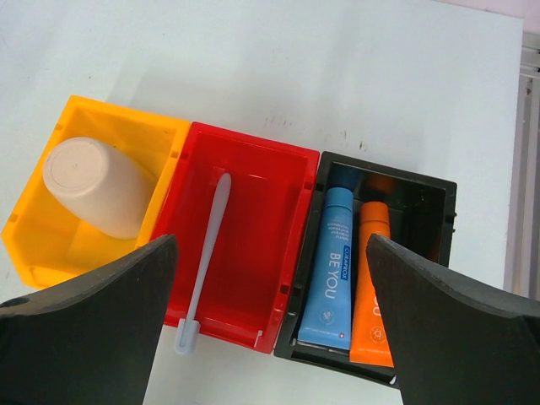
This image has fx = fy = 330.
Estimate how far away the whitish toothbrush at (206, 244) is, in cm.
31.9
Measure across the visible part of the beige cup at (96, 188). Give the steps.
True size: about 6.7 cm
Edges: (80, 218), (119, 150)
Apparent size = sqrt((119 - 80)^2 + (218 - 150)^2) = 78 px
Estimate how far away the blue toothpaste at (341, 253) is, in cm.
31.3
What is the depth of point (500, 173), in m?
0.369
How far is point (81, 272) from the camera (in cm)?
31.4
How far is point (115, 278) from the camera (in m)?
0.093
